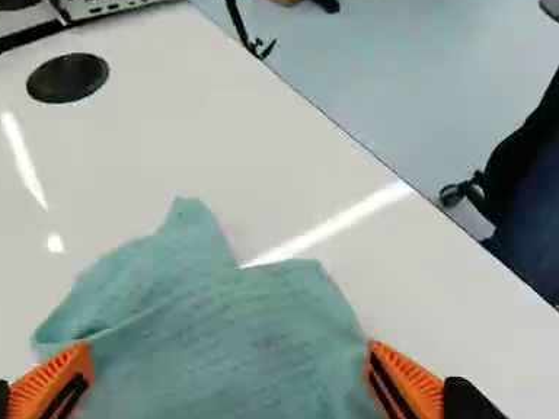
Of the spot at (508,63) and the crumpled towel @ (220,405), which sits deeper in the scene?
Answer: spot at (508,63)
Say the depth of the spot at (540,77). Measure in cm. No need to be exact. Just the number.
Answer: 188
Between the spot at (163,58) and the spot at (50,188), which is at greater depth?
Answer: spot at (163,58)
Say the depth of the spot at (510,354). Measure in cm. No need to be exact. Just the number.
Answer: 23
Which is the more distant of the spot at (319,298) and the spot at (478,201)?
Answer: spot at (478,201)
